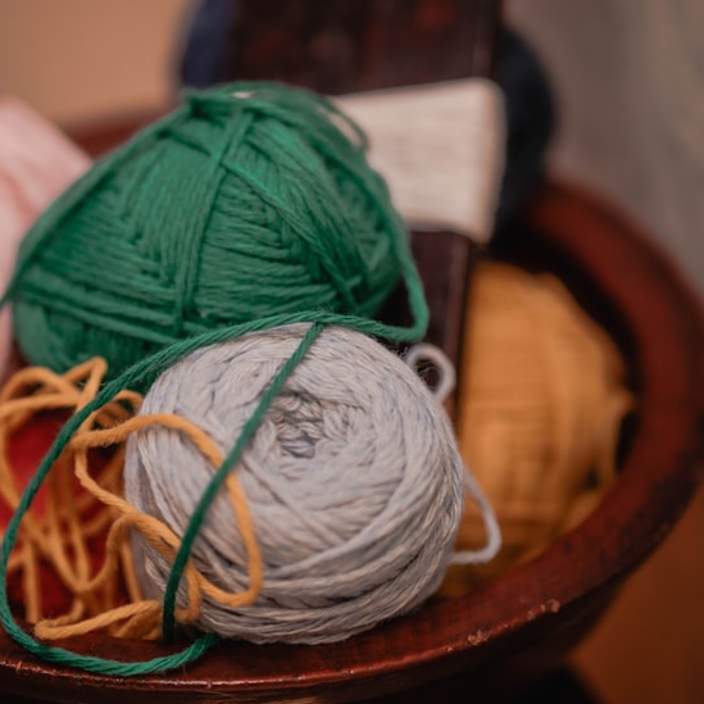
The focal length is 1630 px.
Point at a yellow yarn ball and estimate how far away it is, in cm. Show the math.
Position in the image: (534, 414)
Endpoints: (526, 558), (541, 276)
Apparent size = sqrt((541 - 526)^2 + (558 - 276)^2) = 282 px
Actual size ≈ 7.9 cm
Depth = focal length * actual size / apparent size = 1630 * 7.9 / 282 = 45.7 cm
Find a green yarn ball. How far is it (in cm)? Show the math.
Position in the image: (210, 230)
Endpoints: (14, 303), (372, 172)
Apparent size = sqrt((372 - 14)^2 + (303 - 172)^2) = 381 px
Actual size ≈ 9.4 cm
Depth = focal length * actual size / apparent size = 1630 * 9.4 / 381 = 40.2 cm
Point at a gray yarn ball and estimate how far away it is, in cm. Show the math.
Position in the image: (307, 484)
Endpoints: (145, 396), (450, 561)
Apparent size = sqrt((450 - 145)^2 + (561 - 396)^2) = 347 px
Actual size ≈ 7.6 cm
Depth = focal length * actual size / apparent size = 1630 * 7.6 / 347 = 35.7 cm
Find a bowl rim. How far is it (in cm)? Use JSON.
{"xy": [290, 668], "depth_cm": 35.7}
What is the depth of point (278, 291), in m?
0.395
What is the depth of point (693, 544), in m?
0.535
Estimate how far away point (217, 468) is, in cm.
35.1
